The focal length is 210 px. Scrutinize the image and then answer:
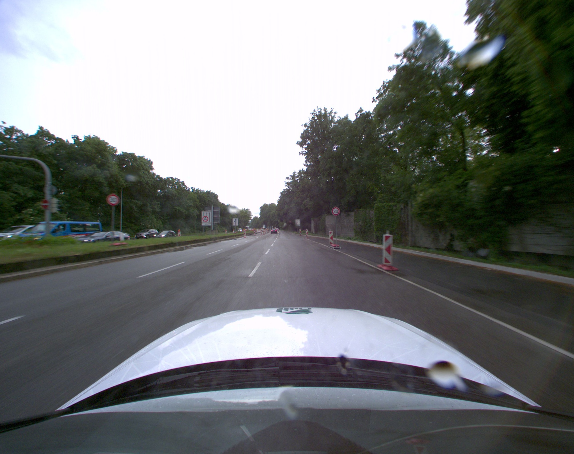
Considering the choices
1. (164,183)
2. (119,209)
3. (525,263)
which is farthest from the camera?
(164,183)

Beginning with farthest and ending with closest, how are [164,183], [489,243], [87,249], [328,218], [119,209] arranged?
1. [164,183]
2. [119,209]
3. [328,218]
4. [87,249]
5. [489,243]

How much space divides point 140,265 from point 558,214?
16.4m

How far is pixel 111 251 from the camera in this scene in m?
11.0

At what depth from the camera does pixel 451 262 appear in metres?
8.74

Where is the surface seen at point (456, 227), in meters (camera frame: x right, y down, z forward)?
(8.00, 0.07, 10.39)

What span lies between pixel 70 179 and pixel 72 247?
1094 inches

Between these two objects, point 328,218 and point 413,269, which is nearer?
point 413,269

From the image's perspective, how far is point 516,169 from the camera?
8345mm

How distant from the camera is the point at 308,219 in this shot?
2673 inches

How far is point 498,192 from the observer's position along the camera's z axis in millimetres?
7953

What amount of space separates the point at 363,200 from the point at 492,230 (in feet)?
74.9

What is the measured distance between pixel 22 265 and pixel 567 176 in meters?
19.1

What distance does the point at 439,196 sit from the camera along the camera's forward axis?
31.7 feet

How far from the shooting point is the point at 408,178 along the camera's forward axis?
15.4 metres

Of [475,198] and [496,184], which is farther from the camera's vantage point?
[475,198]

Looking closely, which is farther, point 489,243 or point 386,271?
point 489,243

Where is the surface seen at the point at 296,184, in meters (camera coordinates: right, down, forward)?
(1.69, -11.73, 61.27)

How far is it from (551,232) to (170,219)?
2510 inches

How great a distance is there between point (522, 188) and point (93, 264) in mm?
17217

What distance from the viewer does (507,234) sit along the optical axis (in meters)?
8.95

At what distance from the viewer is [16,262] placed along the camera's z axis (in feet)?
23.2

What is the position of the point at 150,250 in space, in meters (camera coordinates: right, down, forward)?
(-9.08, 1.56, 13.93)
